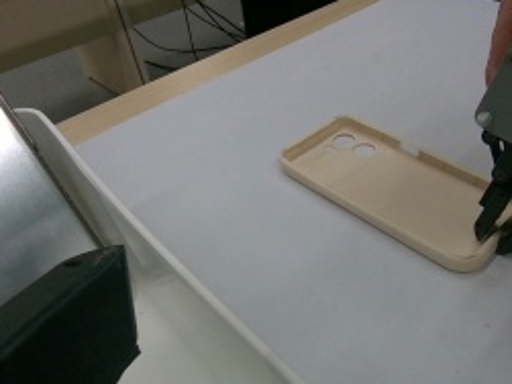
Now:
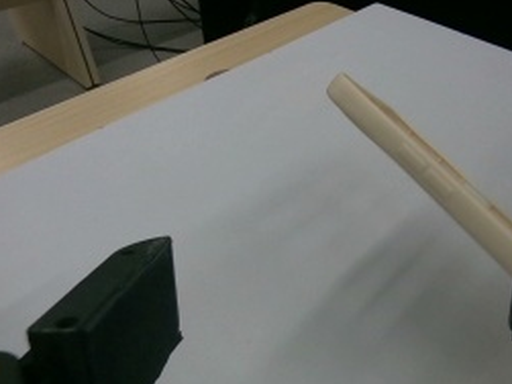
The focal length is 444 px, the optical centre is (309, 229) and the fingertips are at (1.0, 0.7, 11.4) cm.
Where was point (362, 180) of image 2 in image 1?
[409, 113]
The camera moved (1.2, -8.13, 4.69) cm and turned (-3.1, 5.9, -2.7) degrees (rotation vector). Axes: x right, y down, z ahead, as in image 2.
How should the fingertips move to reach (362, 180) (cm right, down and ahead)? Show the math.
In image 1: (409, 113)
Lens distortion: small
Corrected for the turn = (409, 113) rotated by (3.1, -5.9, 2.7) degrees = (369, 93)
Shift in y = 93 - 180 = -87 px
Pixels from centre = 93 - 229 = -136 px
Depth = (focal length · move down - pixels from centre · move ahead) / shift = (444 · (-8.13) - (-136) · 4.69) / (-87) = (-3609.72 - (-637.84)) / (-87) = -2971.88 / (-87) = 34.2 cm
Right of the camera = (x - centre x) · depth / focal length = (362 - 309) · 34.2 / 444 = 4.1 cm
Down from the camera = (y - centre y) · depth / focal length = (180 - 229) · 34.2 / 444 = -3.8 cm
Offset = (right, down, depth) - fingertips = (4.1, -3.8, 34.2) - (1.0, 0.7, 11.4) = (3.1, -4.5, 22.8) cm
Between the fingers? no
